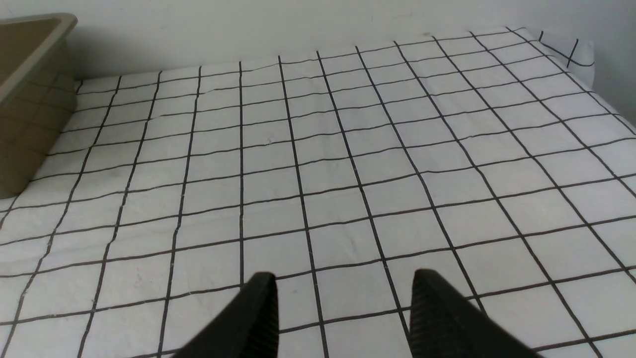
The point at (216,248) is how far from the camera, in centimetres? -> 34.7 centimetres
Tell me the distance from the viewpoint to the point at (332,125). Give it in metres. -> 0.474 metres
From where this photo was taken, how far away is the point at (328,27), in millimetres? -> 601 millimetres
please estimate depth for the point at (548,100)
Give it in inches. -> 18.6 inches
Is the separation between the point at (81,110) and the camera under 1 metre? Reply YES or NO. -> YES
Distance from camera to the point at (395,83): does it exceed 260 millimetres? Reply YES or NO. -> YES
